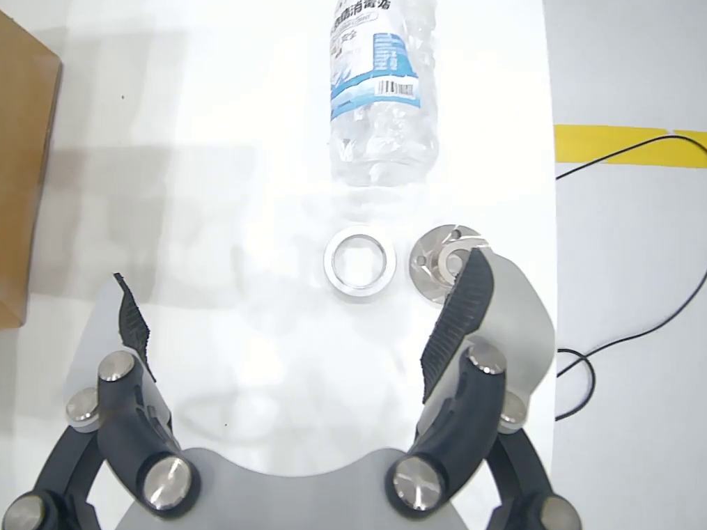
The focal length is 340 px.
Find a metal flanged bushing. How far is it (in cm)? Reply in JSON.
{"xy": [440, 253], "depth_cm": 22.4}
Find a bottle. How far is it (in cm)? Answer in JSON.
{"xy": [384, 140], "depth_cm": 19.7}
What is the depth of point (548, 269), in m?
0.226
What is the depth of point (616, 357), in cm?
70.7
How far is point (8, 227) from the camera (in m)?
0.253
